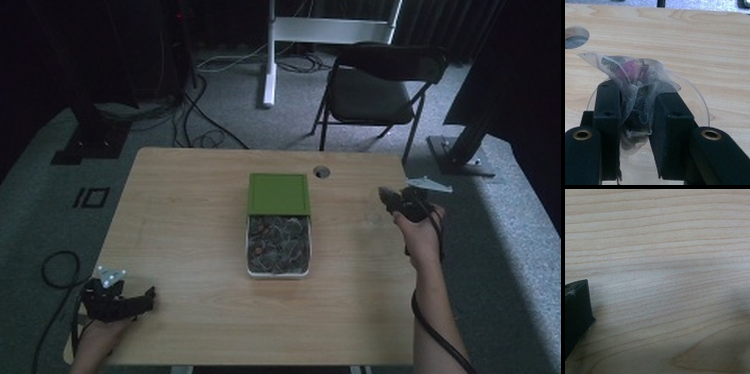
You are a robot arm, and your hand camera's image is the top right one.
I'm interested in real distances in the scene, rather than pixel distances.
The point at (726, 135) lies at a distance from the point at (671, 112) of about 1.8 centimetres.
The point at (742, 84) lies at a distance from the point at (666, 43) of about 10.4 centimetres.
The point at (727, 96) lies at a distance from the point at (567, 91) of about 17.6 centimetres.
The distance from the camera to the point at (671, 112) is 8.2 centimetres.
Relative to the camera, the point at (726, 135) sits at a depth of 7.7 centimetres.
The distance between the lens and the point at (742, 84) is 27.7 centimetres.
